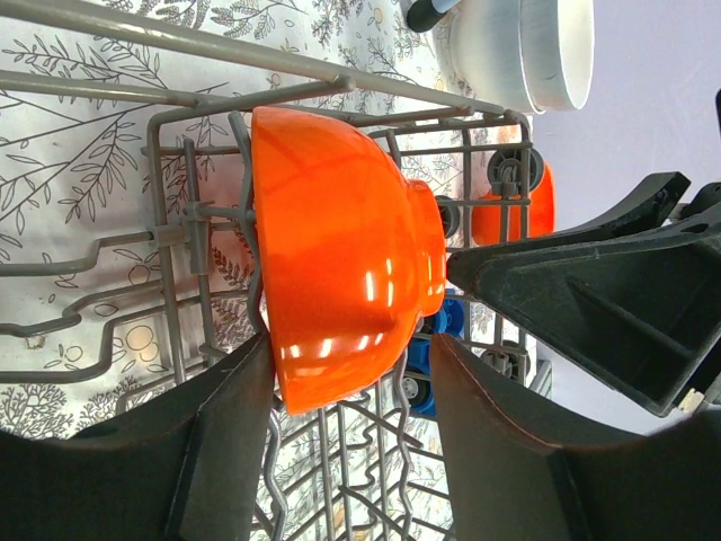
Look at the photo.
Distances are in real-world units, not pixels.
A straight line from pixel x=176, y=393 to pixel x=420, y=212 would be 9.3 cm long.
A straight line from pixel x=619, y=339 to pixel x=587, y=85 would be 29.3 cm long.
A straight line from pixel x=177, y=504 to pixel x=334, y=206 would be 8.7 cm long.
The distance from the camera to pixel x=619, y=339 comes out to 17.8 cm.
